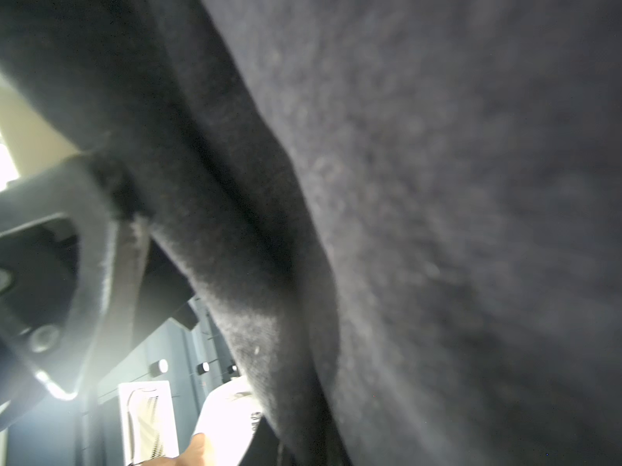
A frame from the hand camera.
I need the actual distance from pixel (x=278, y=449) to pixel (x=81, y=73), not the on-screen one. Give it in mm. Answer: 91 mm.
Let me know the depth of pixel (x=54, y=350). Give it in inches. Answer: 3.0 in.
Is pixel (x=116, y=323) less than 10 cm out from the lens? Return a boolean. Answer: True
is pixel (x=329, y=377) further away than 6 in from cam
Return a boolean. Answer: False
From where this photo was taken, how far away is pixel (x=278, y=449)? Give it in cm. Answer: 6.4 cm.
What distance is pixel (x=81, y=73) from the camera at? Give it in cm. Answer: 5.2 cm.
